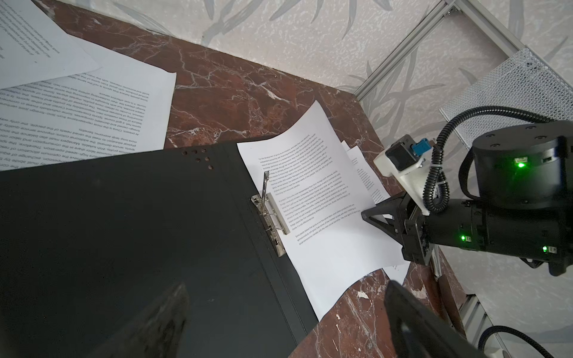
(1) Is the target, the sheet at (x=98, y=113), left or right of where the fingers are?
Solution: Left
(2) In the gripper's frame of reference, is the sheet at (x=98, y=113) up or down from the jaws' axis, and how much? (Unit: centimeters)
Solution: Up: 3.9 cm
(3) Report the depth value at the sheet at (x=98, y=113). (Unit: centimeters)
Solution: 26.9 cm
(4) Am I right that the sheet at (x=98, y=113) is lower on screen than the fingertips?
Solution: No
